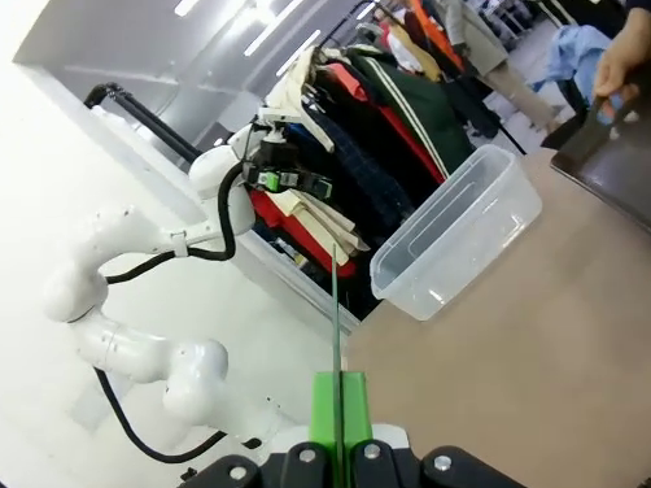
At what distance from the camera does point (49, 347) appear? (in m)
roughly 2.16 metres
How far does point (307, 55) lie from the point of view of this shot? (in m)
roughly 1.95 metres
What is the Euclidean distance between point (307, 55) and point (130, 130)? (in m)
roughly 0.99 metres
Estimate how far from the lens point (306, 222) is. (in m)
roughly 2.06 metres
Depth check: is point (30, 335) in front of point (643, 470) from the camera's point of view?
no
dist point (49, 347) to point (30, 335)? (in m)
roughly 0.14 metres
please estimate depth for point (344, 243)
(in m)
roughly 2.09 metres
